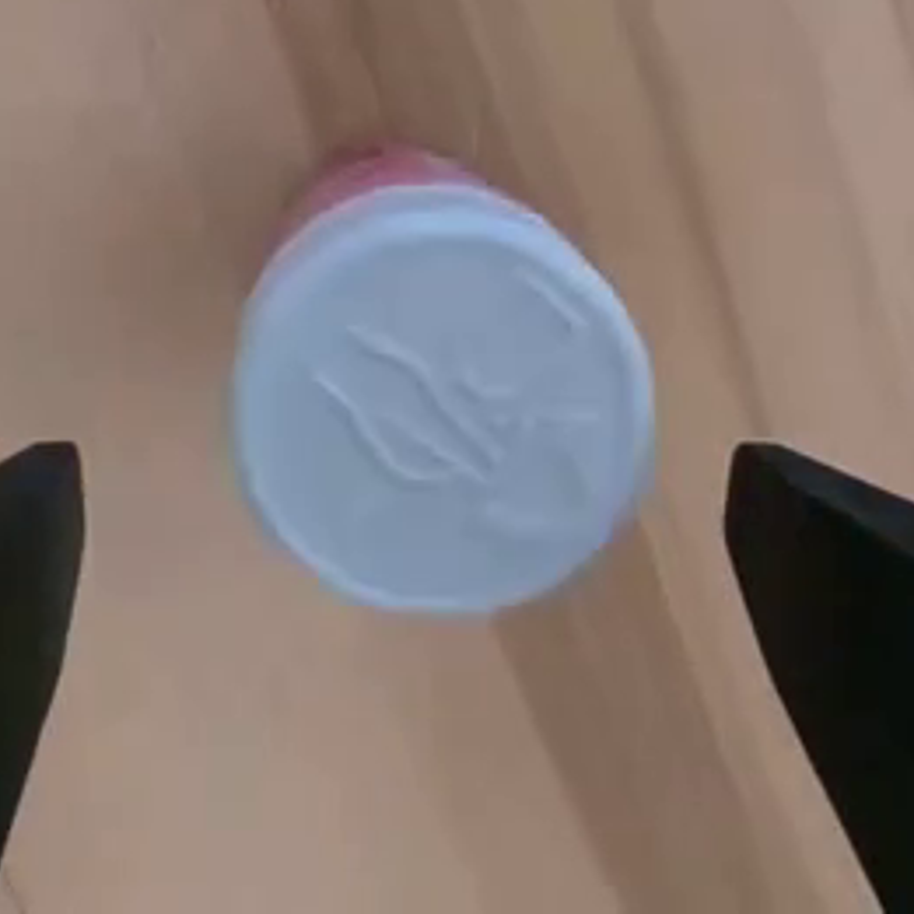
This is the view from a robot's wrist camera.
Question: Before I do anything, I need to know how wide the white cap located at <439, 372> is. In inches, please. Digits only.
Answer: 1.4

